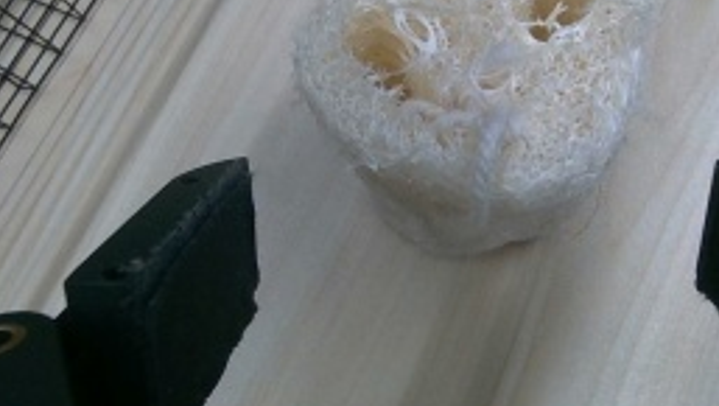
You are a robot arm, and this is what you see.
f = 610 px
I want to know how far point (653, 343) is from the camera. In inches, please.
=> Roughly 6.3 in.
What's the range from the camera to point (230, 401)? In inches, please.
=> I'd estimate 6.8 in.
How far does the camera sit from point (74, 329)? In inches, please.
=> It's 2.8 in away.
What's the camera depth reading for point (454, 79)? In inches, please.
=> Around 3.8 in.
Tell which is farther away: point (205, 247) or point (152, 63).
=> Point (152, 63), I'd say.
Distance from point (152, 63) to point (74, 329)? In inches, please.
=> Best guess: 5.6 in.
